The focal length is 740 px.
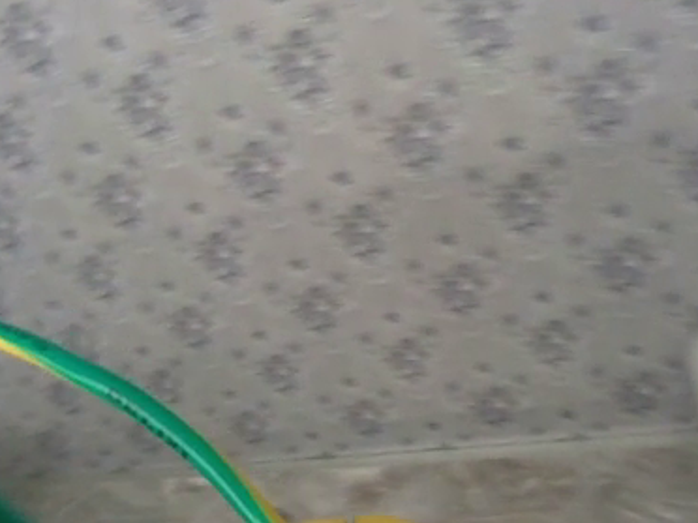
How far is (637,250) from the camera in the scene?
504mm

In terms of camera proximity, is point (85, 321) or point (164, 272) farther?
point (85, 321)

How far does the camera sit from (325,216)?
0.530 meters

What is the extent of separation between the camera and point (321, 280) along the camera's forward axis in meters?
0.566

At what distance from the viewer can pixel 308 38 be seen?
1.483ft

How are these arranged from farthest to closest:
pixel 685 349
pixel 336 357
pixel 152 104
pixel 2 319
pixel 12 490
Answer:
pixel 12 490 > pixel 2 319 > pixel 336 357 > pixel 685 349 > pixel 152 104

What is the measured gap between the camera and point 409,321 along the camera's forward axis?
1.891ft

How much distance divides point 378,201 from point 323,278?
0.084 m

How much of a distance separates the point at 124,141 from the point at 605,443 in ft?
1.447

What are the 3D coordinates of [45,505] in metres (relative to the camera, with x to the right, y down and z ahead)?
(-0.312, 0.251, 0.743)

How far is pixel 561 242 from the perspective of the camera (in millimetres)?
511

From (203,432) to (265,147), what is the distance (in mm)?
327

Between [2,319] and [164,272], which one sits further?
[2,319]

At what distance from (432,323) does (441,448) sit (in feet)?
0.462

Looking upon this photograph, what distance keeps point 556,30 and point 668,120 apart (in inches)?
3.57

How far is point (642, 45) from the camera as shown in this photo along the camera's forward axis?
0.423 m

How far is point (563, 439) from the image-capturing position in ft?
2.019

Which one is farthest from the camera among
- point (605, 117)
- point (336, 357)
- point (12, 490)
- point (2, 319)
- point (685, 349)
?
point (12, 490)

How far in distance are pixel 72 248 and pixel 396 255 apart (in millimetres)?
263

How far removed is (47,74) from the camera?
496mm

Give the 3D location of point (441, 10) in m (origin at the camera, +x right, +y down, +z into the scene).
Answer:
(0.054, -0.146, 0.429)

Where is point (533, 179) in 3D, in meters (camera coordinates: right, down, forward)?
(0.122, -0.054, 0.485)

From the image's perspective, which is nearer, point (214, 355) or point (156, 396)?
point (214, 355)
